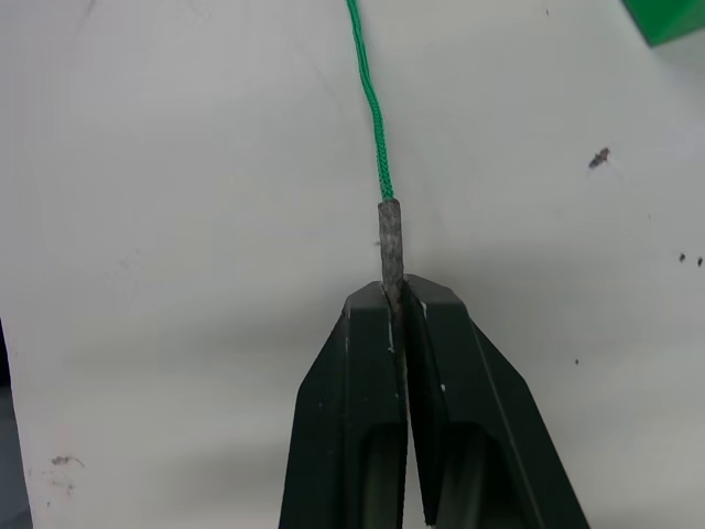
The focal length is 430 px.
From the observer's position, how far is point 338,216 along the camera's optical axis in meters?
0.111

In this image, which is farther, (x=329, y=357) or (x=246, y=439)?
(x=246, y=439)

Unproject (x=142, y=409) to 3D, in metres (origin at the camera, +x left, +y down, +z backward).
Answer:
(0.051, 0.037, -0.106)

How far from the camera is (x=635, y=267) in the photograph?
10.9 centimetres

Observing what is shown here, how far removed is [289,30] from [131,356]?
0.099 meters

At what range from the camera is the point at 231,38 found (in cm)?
12.5

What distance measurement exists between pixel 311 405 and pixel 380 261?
0.049 metres

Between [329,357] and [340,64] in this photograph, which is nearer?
[329,357]

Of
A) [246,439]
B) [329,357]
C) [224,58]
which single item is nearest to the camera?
[329,357]

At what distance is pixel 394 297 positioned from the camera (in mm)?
98

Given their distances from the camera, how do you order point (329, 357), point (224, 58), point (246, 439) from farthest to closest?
point (224, 58)
point (246, 439)
point (329, 357)

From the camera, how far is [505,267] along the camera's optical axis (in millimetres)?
108

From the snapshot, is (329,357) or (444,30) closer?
(329,357)

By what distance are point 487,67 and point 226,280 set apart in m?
0.092

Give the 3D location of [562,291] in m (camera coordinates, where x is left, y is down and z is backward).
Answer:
(-0.053, 0.008, -0.107)

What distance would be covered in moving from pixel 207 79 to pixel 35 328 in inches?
3.19

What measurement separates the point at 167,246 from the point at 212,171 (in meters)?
0.023

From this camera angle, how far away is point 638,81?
120 millimetres

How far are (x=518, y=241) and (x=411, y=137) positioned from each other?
39 mm

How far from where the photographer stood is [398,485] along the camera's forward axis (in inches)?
2.50

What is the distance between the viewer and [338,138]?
0.116 m

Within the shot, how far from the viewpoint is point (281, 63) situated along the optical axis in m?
0.122

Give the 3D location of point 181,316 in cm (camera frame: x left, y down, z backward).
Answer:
(4.3, 1.4, -10.9)
